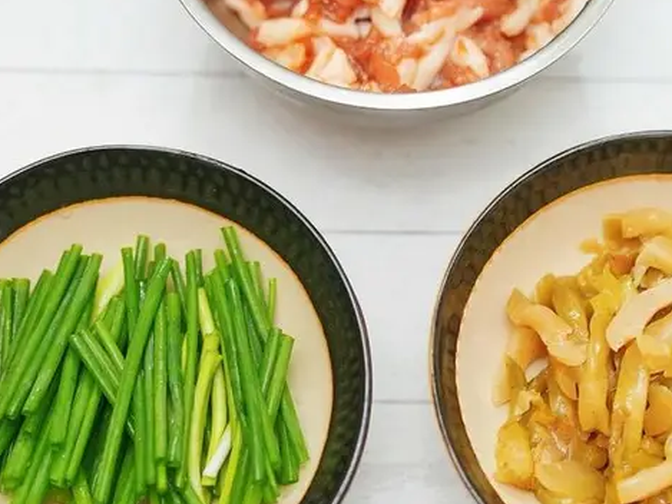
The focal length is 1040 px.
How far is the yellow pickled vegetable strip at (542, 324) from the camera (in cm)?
35.3
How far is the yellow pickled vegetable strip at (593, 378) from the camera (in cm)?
34.1
